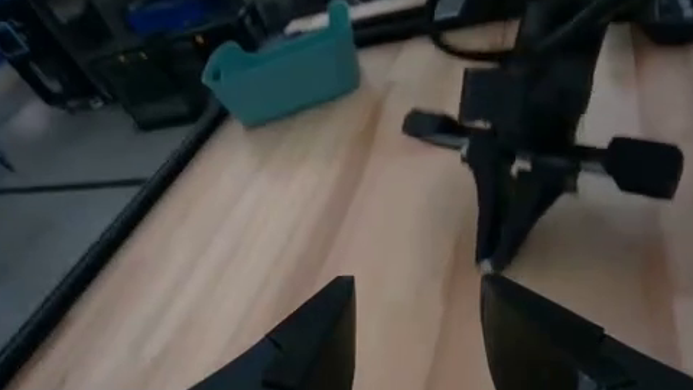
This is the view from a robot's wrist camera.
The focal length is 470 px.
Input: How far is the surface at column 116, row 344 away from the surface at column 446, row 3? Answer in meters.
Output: Approximately 0.596 m.
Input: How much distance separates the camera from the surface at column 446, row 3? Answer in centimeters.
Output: Estimated at 67.6 cm.
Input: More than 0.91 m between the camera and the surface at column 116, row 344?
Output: no
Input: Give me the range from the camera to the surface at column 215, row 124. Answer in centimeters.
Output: Approximately 68.5 cm.
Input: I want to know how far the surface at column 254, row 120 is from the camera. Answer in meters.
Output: I'd say 0.632 m.
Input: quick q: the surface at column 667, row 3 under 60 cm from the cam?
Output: yes
